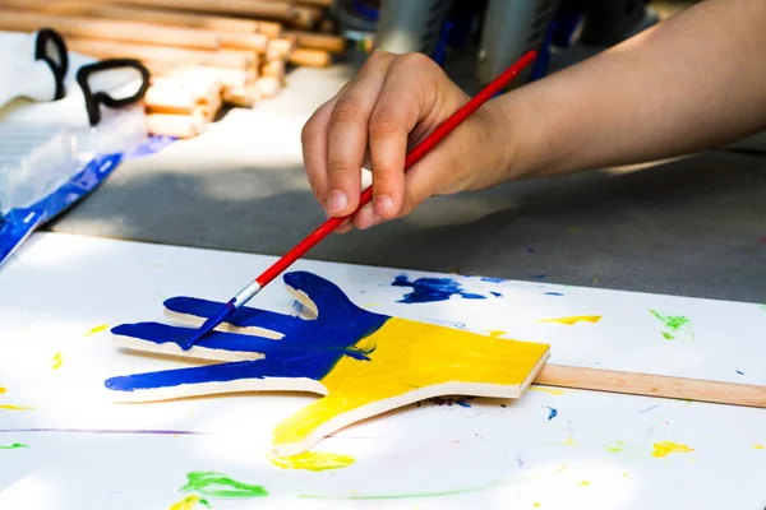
Question: Between the paintbrush at column 361, row 203 and the wooden hand-shaped cutout at column 324, row 360, how far is it?
Answer: Around 62 millimeters.

Question: I want to know how far the wooden hand-shaped cutout is from the camera.
Answer: Around 598 millimeters.

Question: Estimate how far from the lens the spot at pixel column 497, row 272 is.
Answer: Around 709 millimeters.

Question: Please report the distance between the lens and the paintbrush.
Answer: Around 613 millimeters.

Question: I'm wondering how far the spot at pixel column 153, row 356 is from the spot at pixel column 121, row 388.
Answer: Around 35 millimeters.

